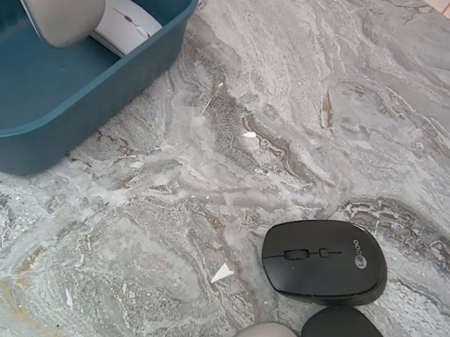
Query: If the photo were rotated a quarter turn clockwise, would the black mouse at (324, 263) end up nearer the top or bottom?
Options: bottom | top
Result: bottom
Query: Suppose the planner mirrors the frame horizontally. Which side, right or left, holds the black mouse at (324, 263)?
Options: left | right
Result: left
